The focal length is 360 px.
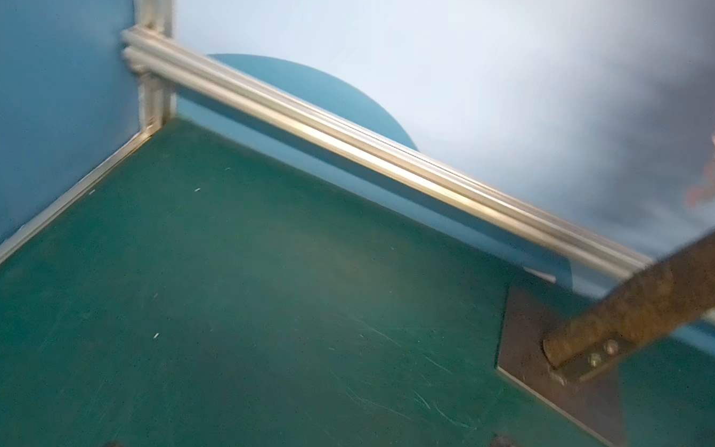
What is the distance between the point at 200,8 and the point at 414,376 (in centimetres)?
44.7

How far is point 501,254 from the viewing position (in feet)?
1.71

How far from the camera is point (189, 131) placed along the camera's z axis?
1.460 feet

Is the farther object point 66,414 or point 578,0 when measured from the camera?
point 578,0

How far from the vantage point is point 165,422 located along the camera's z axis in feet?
0.75

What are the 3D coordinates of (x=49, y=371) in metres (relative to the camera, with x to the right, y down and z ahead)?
(-0.216, 0.097, 0.216)

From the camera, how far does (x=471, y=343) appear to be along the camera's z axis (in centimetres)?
39.8

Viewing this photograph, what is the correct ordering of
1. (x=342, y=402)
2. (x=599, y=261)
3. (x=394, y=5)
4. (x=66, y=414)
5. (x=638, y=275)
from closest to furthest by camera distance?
(x=66, y=414) → (x=342, y=402) → (x=638, y=275) → (x=394, y=5) → (x=599, y=261)

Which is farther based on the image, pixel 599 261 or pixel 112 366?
pixel 599 261

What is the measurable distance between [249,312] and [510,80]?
1.150 feet

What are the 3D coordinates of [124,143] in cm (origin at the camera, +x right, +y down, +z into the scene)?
(-27.8, -8.9, 39.2)

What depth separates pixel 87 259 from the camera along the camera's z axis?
27.9cm

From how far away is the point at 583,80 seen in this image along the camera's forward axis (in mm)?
406

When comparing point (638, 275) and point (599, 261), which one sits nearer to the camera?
point (638, 275)

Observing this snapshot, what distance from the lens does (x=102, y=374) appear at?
229 mm

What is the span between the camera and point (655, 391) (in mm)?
470

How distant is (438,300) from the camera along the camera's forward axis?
420mm

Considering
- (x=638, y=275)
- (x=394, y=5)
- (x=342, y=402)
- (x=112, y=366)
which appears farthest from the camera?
(x=394, y=5)

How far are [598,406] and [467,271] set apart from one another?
7.08 inches

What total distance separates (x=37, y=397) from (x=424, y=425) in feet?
0.97

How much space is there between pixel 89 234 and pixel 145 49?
20.3 cm

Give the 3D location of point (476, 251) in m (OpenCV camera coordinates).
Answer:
(0.155, 0.037, 0.511)

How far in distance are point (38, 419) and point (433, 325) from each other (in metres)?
0.34
